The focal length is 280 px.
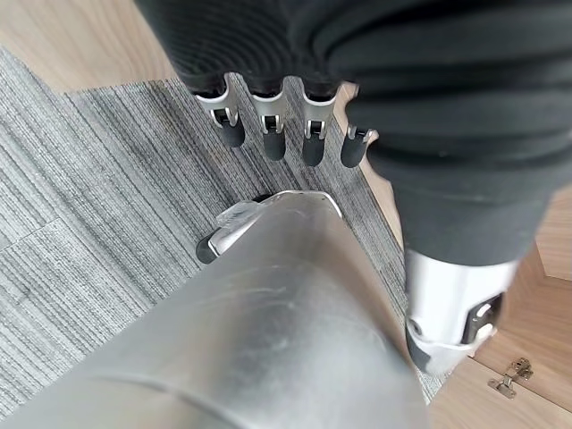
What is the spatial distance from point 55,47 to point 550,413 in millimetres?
961

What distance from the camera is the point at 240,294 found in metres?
0.088

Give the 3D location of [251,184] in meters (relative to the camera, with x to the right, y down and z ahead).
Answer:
(-0.078, -0.088, 0.526)

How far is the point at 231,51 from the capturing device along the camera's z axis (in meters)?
0.077

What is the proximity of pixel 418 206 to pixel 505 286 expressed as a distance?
28 mm

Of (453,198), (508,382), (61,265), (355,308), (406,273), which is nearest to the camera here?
(453,198)

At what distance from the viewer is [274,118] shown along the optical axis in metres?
0.157

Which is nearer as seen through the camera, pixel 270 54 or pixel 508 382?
pixel 270 54

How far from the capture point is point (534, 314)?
0.697m

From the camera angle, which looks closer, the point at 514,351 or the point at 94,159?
the point at 94,159

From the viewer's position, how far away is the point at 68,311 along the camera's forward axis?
0.443m

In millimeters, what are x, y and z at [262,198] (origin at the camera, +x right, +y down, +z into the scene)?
(-59, -62, 537)

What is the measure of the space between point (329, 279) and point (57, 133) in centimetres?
50.7

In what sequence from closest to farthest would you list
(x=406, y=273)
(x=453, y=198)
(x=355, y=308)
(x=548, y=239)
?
(x=453, y=198) < (x=406, y=273) < (x=355, y=308) < (x=548, y=239)

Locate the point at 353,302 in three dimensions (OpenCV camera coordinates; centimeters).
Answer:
(2.2, 2.6, 9.9)

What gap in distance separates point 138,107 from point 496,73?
0.520 meters

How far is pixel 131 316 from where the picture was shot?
47.6 cm

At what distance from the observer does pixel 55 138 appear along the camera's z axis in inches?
16.38

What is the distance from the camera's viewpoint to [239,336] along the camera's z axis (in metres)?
0.072

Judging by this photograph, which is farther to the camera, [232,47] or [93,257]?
[93,257]

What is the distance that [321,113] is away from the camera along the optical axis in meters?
0.144

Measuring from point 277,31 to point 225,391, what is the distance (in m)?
0.080

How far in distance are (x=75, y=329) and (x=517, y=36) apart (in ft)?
1.932
